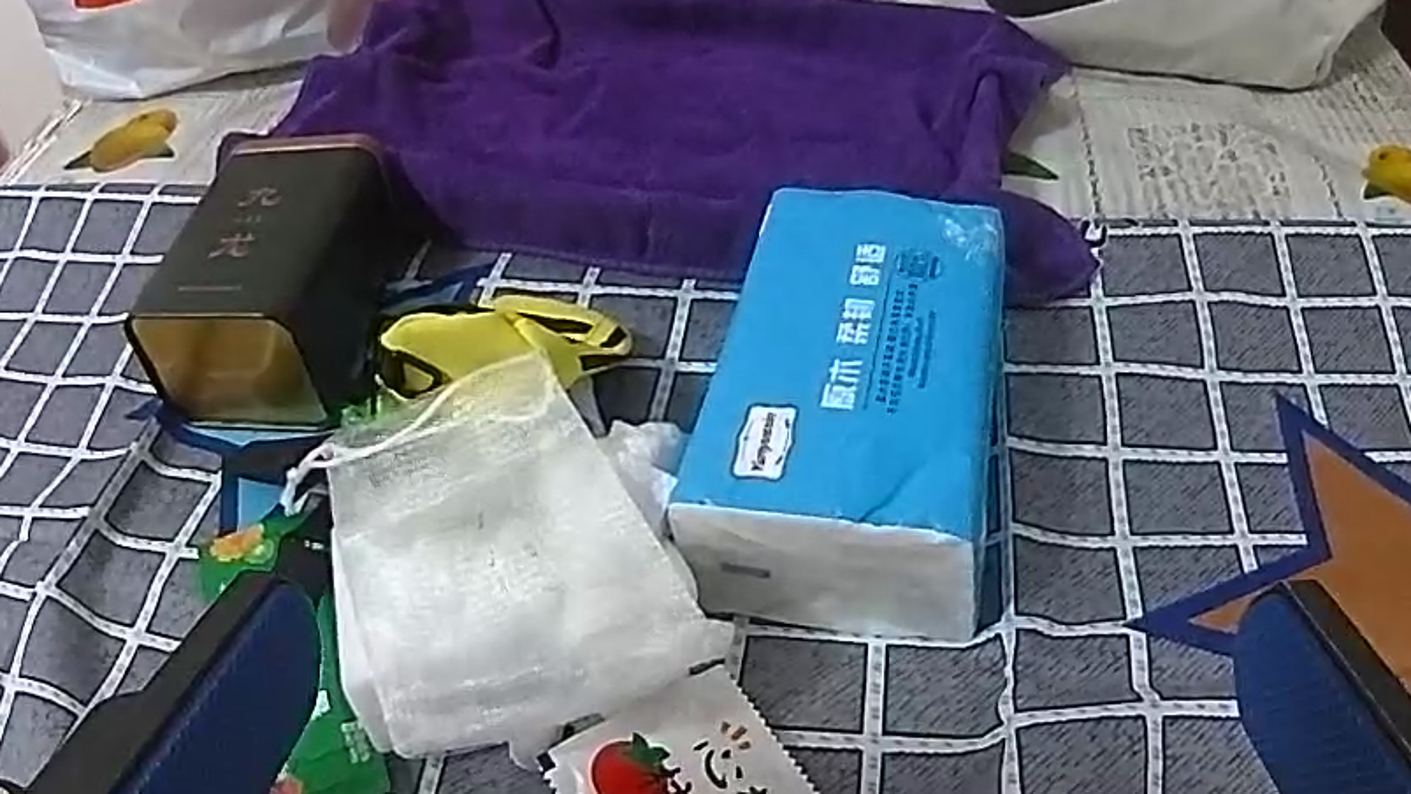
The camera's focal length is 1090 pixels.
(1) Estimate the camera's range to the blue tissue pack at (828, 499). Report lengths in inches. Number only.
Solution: 11.6
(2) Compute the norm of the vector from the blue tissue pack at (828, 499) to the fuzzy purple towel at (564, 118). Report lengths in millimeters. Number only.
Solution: 323
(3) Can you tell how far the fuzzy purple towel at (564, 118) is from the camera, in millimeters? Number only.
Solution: 556
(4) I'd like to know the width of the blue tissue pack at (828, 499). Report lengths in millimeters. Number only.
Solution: 87
